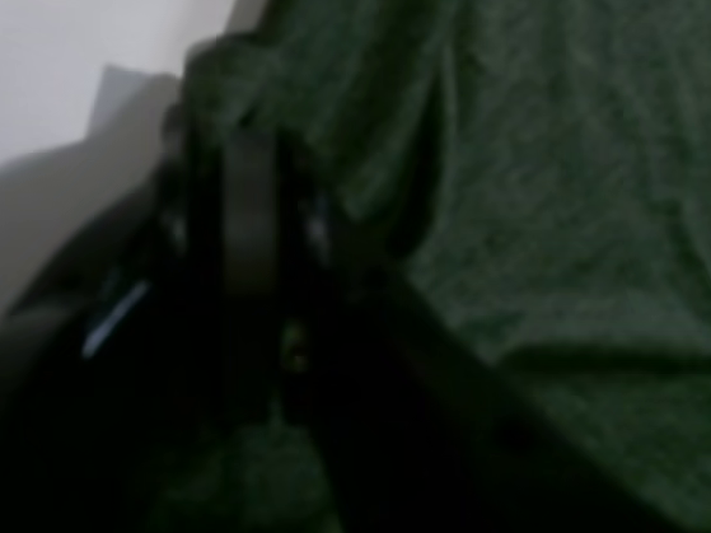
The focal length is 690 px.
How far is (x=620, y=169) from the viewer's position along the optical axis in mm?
171

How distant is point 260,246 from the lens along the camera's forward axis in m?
0.098

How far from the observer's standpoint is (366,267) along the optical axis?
8.9 cm

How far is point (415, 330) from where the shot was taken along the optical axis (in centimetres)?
7.9

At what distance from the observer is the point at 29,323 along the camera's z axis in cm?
7.2
